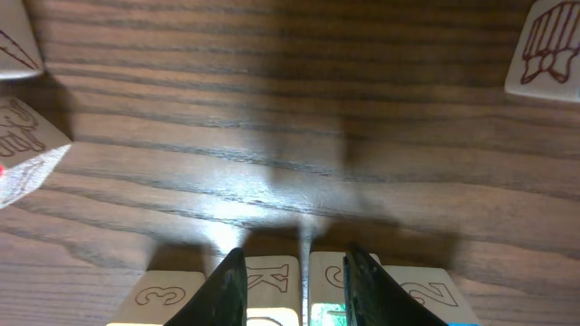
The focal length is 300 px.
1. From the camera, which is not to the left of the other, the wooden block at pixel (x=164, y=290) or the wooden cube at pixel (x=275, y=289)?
the wooden cube
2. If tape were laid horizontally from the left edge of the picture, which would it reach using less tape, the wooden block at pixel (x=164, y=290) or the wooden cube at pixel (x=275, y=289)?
the wooden block
